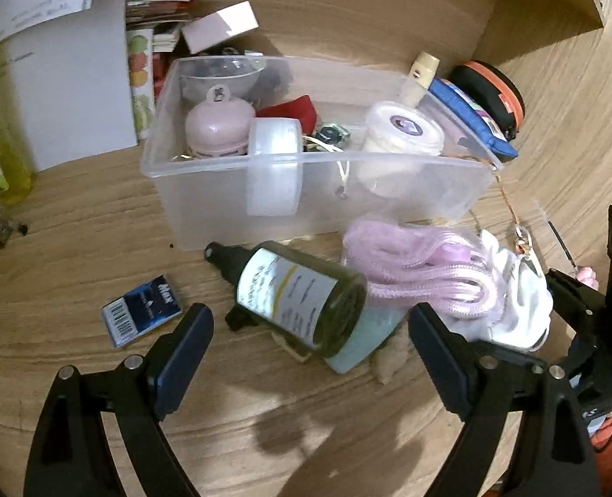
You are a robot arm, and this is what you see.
### Give me the difference in range between the white tub at x=403, y=134 and pixel x=365, y=310, the first being farther.
1.3 inches

### Give me the difference in range between the tape roll at x=274, y=169 and the dark green bottle at x=307, y=296, the first being farther.
0.8 inches

### Give me the difference in range between pixel x=495, y=224 and the small blue box at x=142, y=315, the first being farther.
5.2 inches

### Give me the difference in range between pixel x=442, y=217 and pixel x=126, y=88, the first being farther.
2.9 inches

### Give me the difference in range between the pink jar at x=217, y=126 and pixel x=282, y=254, the first being farther.
2.5 inches

### Pixel x=202, y=30 is how far from the camera?
7.1 inches

### From the camera's point of view, is pixel x=89, y=222 more than 5 inches away?
Yep

### How far is the pink jar at x=217, y=126 located from pixel x=126, y=88?
3.8 inches

